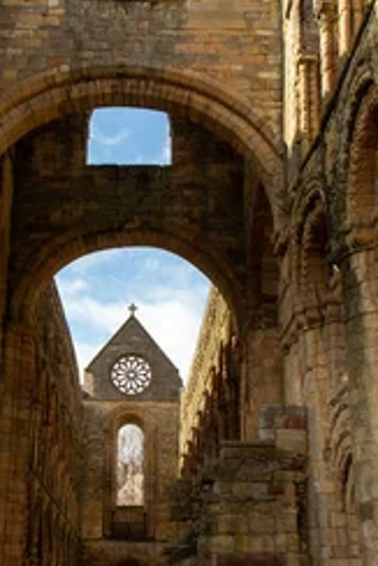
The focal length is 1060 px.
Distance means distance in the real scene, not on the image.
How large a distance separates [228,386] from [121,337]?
1853 centimetres

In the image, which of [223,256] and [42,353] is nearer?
[223,256]

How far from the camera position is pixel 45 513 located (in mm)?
24119

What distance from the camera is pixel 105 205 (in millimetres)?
19130

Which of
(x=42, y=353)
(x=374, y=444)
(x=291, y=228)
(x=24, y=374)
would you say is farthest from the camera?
(x=42, y=353)

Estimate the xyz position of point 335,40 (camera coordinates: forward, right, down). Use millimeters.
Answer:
(12231, 1693, -2812)

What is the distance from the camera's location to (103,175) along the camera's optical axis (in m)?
19.4

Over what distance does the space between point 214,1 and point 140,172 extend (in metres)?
4.93

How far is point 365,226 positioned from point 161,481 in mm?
27292

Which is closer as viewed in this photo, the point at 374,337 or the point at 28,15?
the point at 374,337

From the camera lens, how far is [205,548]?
12464 millimetres

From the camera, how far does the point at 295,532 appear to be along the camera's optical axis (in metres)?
12.5

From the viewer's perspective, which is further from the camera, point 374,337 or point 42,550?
point 42,550

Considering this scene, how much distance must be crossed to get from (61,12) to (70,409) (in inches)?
697

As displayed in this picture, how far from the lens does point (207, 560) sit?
12.4 m

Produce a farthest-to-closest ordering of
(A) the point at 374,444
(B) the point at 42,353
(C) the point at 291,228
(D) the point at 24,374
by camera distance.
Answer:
(B) the point at 42,353 > (D) the point at 24,374 > (C) the point at 291,228 > (A) the point at 374,444

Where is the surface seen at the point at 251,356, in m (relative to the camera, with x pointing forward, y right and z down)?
(17.66, 1.02, 1.19)

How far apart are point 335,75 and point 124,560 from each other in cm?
2576

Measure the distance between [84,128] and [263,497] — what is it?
927 centimetres

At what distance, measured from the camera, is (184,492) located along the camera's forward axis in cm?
1881

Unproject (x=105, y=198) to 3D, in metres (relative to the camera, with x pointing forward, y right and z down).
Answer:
(19.18, -1.52, -1.54)

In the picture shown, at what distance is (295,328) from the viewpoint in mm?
13336

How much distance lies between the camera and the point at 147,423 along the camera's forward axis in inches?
1487
